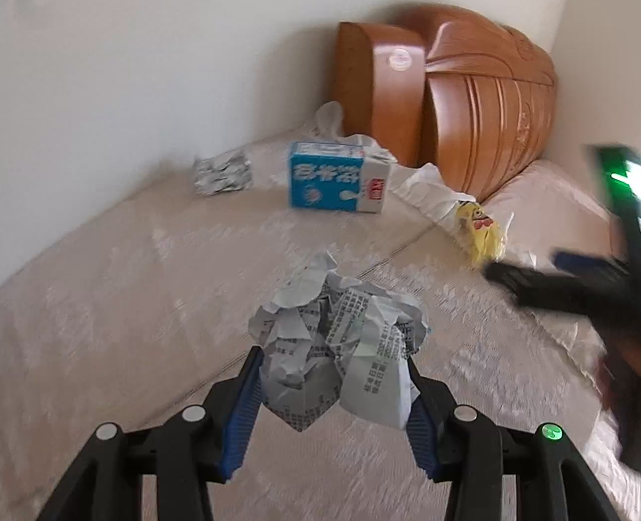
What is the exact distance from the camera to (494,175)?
80.0 cm

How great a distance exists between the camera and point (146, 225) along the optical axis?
1.040 ft

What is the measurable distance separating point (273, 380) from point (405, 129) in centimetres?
48.9

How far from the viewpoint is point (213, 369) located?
0.215 m

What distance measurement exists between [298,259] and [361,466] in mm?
190

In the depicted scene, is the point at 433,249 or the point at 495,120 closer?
the point at 433,249

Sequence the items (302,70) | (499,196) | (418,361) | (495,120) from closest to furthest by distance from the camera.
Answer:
(418,361)
(302,70)
(495,120)
(499,196)

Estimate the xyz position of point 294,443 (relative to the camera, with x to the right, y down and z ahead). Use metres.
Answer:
(-0.019, 0.127, 0.185)

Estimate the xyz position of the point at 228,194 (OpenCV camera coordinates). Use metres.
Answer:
(-0.112, -0.082, 0.354)

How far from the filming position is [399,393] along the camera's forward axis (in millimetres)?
77

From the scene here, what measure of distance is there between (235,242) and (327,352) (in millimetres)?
238

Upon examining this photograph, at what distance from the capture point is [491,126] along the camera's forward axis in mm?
622

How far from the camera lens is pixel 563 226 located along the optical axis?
89.1cm

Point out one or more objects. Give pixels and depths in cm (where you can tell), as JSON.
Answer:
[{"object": "milk carton", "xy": [336, 183], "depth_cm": 31.3}, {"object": "crumpled paper", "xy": [338, 353], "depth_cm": 8.1}, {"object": "lace-covered table", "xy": [136, 279]}, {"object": "foil scrap", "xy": [223, 175], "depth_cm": 37.7}]

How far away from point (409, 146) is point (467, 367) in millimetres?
403

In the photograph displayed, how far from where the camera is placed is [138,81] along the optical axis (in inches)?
10.70

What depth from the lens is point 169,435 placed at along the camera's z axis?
60 millimetres

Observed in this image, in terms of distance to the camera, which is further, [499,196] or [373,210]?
[499,196]
